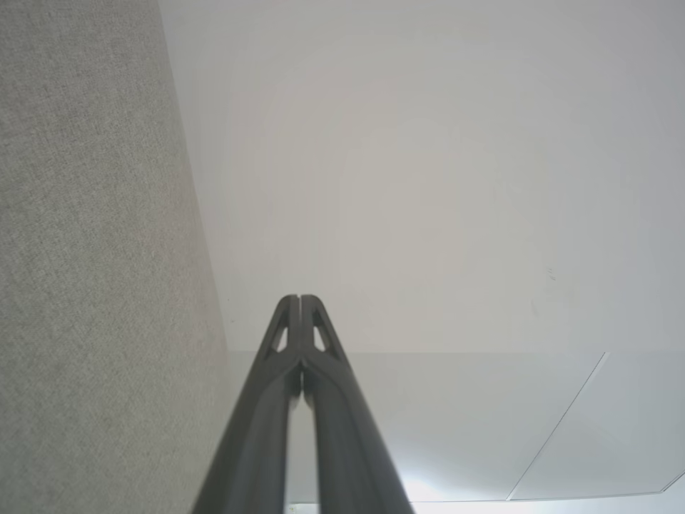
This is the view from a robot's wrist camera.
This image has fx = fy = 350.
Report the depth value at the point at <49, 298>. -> Its depth is about 152 millimeters.
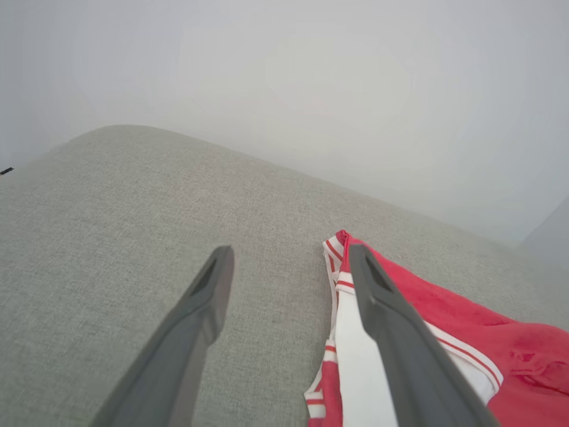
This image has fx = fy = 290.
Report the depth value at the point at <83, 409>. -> Its depth is about 170 millimeters.
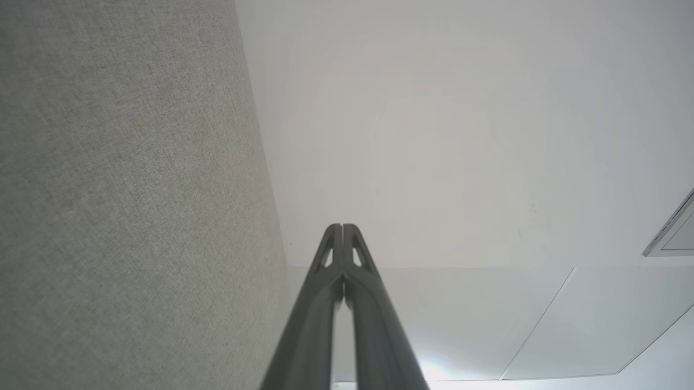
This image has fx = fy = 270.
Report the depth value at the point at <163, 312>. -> Its depth is about 173 millimeters.
